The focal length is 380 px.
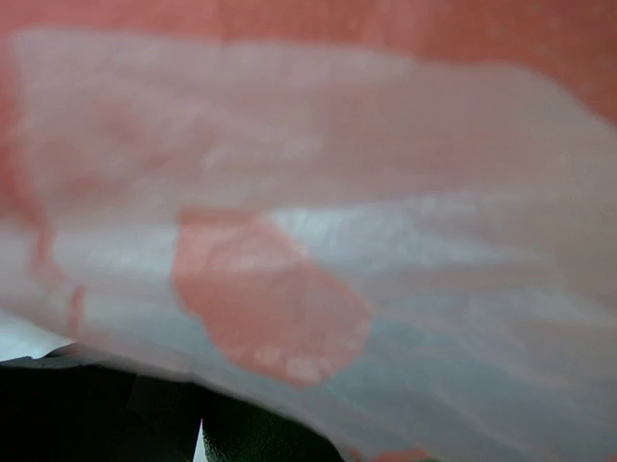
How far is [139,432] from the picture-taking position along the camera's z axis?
0.073 metres

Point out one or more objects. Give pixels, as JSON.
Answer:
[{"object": "bag", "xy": [338, 192]}]

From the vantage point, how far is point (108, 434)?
6.4 cm

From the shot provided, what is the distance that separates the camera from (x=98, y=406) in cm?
6.0

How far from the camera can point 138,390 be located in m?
0.073

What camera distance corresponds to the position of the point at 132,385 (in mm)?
71
